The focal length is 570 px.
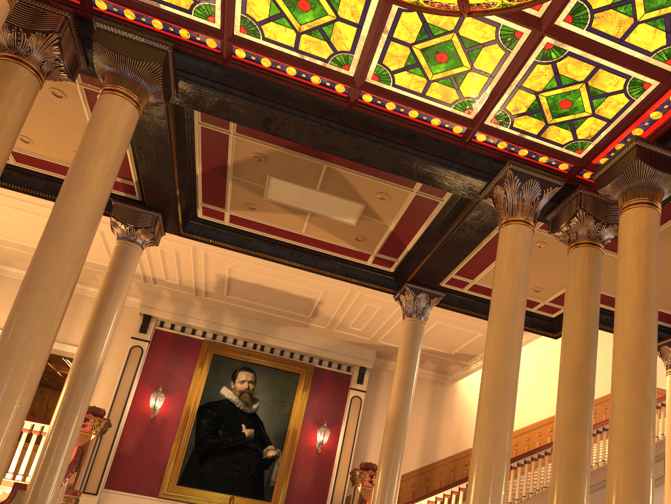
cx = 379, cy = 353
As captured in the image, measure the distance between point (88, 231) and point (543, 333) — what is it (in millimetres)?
7381

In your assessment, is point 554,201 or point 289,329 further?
point 289,329

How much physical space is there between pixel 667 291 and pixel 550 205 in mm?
3145

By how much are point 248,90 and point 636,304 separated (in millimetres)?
4157

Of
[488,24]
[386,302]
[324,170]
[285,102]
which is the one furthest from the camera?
[386,302]

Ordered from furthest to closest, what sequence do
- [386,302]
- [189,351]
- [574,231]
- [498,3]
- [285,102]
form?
[189,351], [386,302], [574,231], [285,102], [498,3]

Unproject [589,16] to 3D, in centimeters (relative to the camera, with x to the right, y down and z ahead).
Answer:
(160, -263, 445)

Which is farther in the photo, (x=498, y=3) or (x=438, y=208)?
(x=438, y=208)

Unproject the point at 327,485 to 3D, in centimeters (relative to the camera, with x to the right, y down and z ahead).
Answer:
(-113, 292, 1258)

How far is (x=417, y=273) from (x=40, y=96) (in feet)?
16.8

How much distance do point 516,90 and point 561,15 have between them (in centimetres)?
82

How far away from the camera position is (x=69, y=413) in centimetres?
705

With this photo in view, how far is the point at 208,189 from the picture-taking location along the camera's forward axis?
7727 mm

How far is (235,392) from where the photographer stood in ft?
41.1

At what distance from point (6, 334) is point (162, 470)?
8119 mm

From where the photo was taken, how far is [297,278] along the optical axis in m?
10.3

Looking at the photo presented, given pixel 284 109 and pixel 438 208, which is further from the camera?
pixel 438 208

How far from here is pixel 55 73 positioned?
5.09m

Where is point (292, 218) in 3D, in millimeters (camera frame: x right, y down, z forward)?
(-1275, -1914, 8102)

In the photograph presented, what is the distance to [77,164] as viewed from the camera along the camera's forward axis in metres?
4.67

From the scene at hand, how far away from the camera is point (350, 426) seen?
1296cm

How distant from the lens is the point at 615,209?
599 centimetres

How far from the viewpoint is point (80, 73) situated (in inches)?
219
